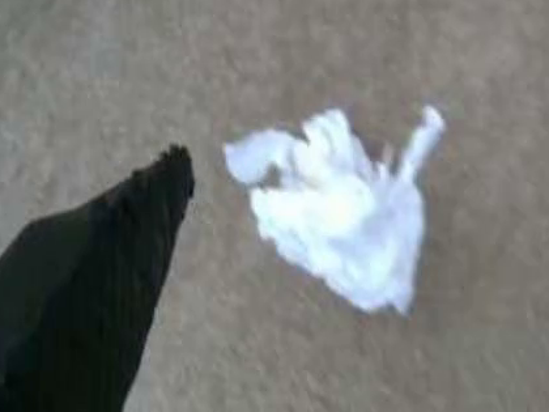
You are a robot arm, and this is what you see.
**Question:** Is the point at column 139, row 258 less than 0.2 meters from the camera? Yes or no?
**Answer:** Yes

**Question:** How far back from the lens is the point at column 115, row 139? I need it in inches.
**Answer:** 11.5 inches

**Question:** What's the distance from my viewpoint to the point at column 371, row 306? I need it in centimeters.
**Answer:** 23.7 centimeters

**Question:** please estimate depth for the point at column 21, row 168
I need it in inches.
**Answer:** 11.9 inches

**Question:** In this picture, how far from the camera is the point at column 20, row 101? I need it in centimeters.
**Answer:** 30.5 centimeters

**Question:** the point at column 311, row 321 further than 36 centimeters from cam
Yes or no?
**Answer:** No

